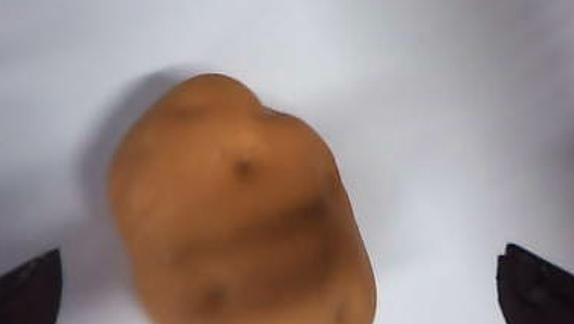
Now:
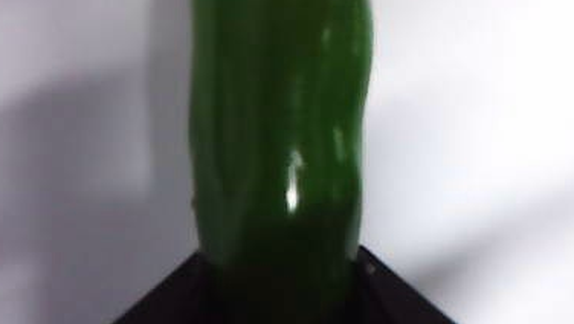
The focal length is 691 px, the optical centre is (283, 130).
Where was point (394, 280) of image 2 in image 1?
on the gripper
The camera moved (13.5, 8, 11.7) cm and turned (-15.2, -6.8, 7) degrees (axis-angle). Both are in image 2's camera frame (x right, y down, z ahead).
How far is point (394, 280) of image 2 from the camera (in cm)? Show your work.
Same point in image 1: it moves with the camera, so can't triangulate
Depth ≈ 11.2 cm
